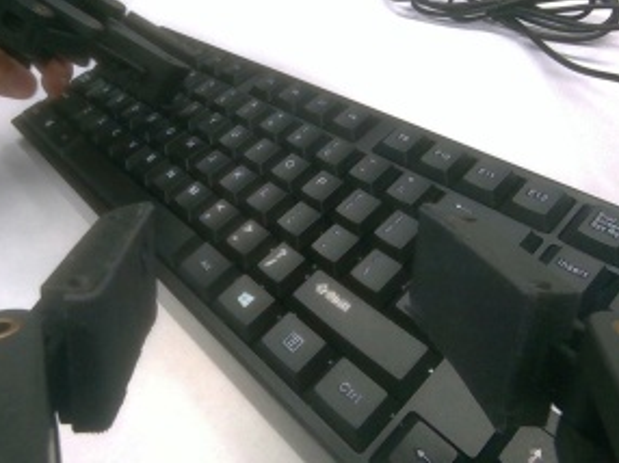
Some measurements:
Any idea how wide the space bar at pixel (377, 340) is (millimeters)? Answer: It measures about 15 millimeters.
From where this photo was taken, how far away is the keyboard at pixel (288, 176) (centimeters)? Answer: Depth: 20.4 centimeters.
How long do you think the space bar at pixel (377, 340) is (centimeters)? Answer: Roughly 4.3 centimeters.
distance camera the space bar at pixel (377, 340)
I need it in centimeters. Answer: Close to 14.7 centimeters.
